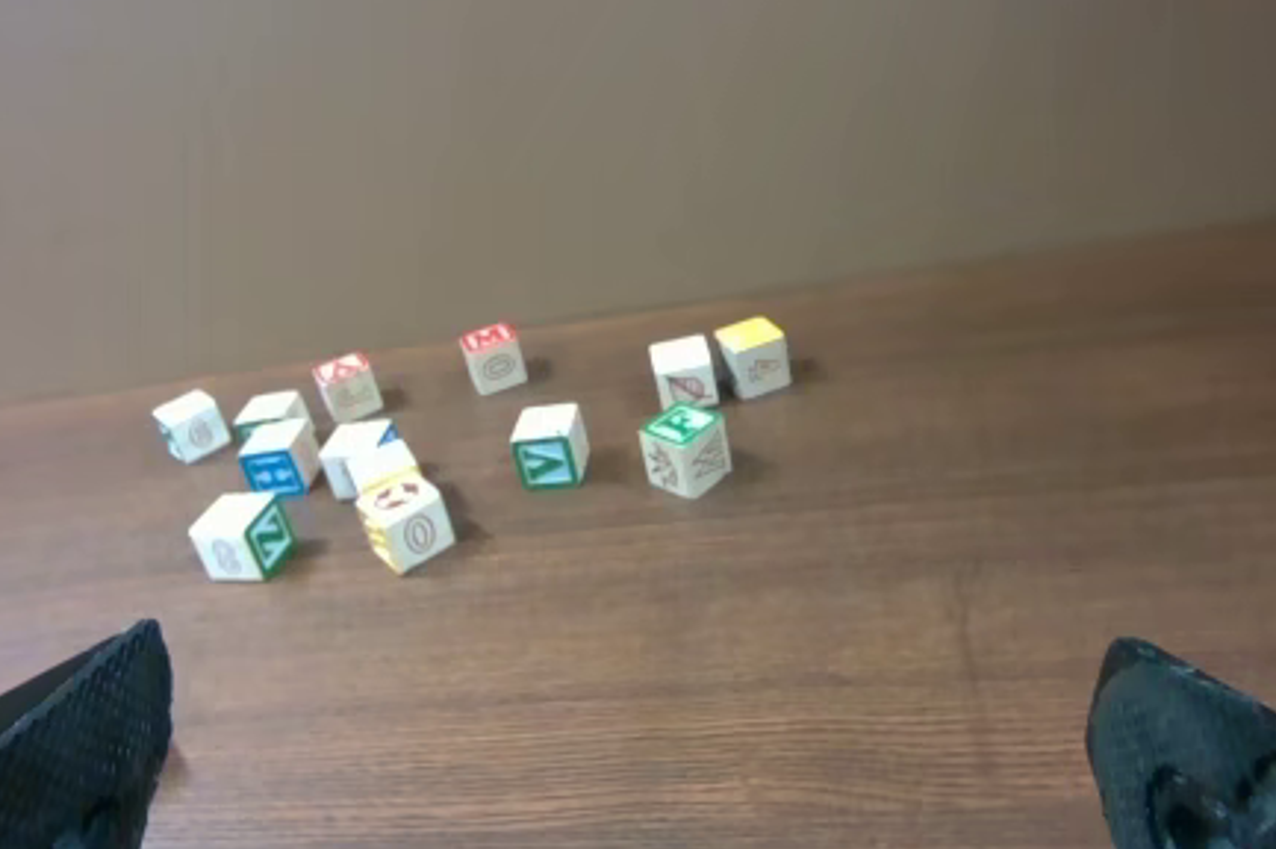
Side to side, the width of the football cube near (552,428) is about 37 millimeters.
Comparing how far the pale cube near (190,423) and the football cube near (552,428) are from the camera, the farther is the pale cube.
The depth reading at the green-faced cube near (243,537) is 434 millimeters.
